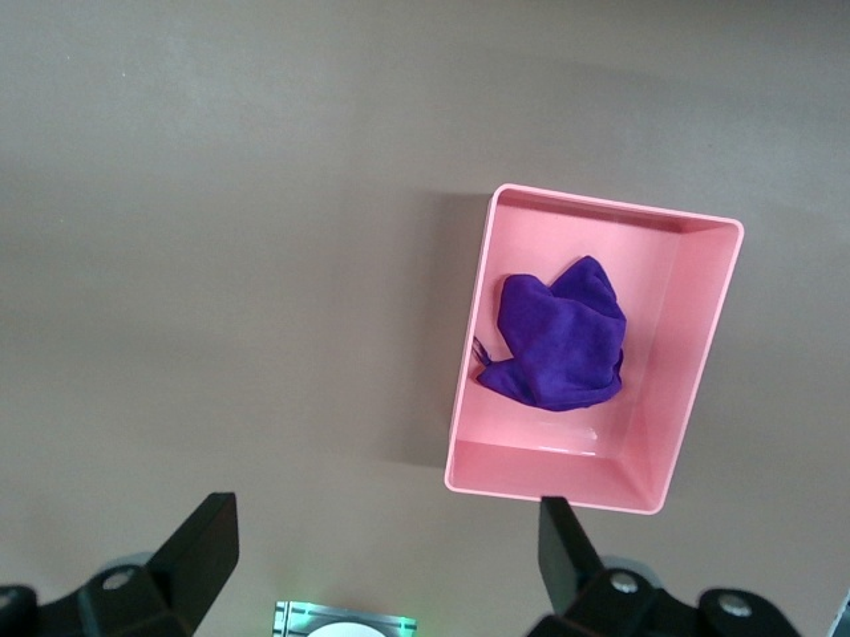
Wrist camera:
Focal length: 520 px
The camera's distance to the purple fuzzy cloth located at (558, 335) comes out to 22in.
Measured sideways from the fingers, the position of the purple fuzzy cloth is 6in right.
